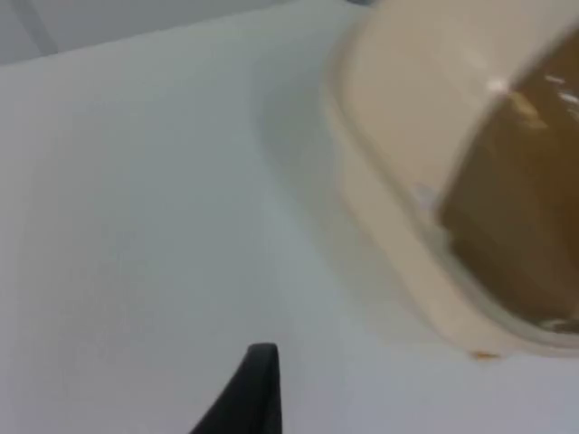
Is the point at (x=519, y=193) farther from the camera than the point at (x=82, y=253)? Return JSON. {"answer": false}
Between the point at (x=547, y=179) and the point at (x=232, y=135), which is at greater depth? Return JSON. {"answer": "point at (x=232, y=135)"}
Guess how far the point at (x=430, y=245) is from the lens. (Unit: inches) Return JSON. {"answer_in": 12.3}
